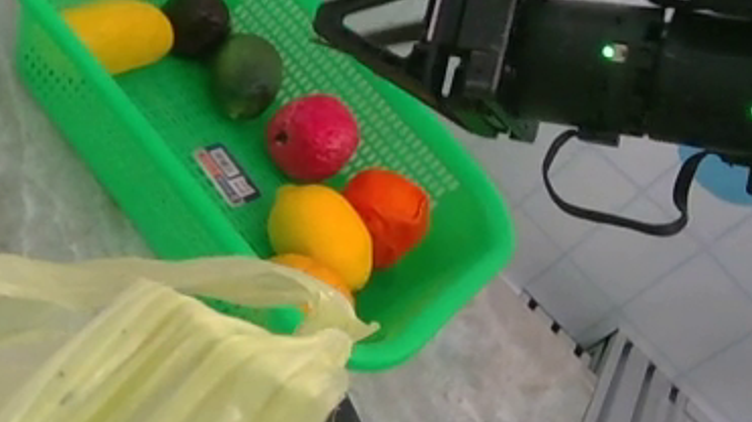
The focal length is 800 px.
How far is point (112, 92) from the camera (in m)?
0.459
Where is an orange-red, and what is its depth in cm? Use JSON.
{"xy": [386, 212], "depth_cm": 58.1}
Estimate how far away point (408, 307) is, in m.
0.526
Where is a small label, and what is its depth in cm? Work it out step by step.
Position in the image: (228, 171)
Edges: (203, 147), (247, 202)
Span in pixels = √((247 − 203)² + (202 − 147)²) = 70 px
True span ≈ 5.5 cm
Depth = focal length × true span ÷ span in pixels = 800 × 5.5 ÷ 70 = 62.9 cm
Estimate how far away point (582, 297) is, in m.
0.773
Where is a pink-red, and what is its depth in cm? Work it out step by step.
Position in the image: (311, 136)
Edges: (271, 159), (353, 118)
Span in pixels = √((353 − 271)² + (159 − 118)²) = 92 px
True span ≈ 7.1 cm
Depth = focal length × true span ÷ span in pixels = 800 × 7.1 ÷ 92 = 61.7 cm
